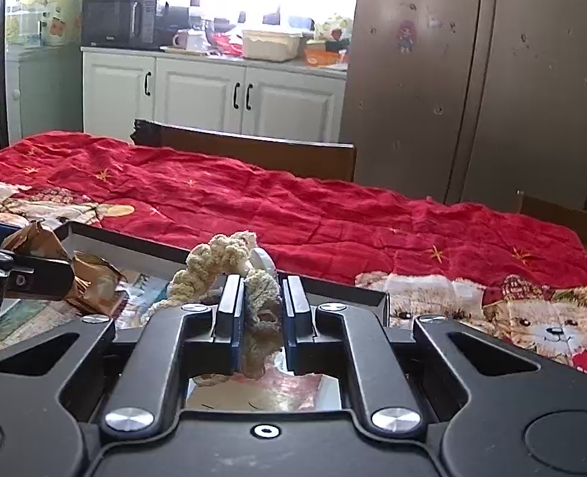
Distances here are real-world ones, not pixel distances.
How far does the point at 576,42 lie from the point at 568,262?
41.18 inches

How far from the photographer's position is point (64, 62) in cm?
201.3

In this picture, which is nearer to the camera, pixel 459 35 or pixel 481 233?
pixel 481 233

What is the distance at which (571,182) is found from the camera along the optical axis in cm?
132.1

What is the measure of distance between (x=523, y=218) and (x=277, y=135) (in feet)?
4.556

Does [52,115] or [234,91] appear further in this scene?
[52,115]

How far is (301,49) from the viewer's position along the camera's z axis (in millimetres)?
1952

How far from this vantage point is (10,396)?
56mm

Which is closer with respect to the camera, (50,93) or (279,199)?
(279,199)

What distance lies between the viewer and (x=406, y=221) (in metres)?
0.594

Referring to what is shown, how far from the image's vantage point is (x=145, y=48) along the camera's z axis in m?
1.886

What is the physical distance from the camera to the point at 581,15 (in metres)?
1.095

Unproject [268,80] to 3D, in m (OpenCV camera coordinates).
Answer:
(-0.102, -0.653, 1.809)

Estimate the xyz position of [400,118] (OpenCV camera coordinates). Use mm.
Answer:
(347, -376, 1394)

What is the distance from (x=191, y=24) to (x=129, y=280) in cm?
202.4

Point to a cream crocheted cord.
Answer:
[218, 261]

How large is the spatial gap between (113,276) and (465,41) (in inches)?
50.26

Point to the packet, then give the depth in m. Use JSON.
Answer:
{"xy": [90, 274], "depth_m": 0.350}

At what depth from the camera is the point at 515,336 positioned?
39.4 centimetres
